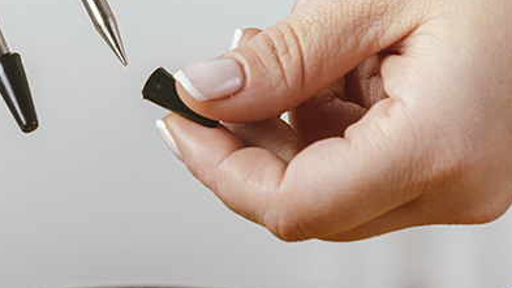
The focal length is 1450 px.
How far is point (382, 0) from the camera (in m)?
0.379
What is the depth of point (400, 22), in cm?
38.0
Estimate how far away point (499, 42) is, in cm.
37.1
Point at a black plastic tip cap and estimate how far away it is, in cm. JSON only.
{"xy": [14, 89], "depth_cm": 32.5}
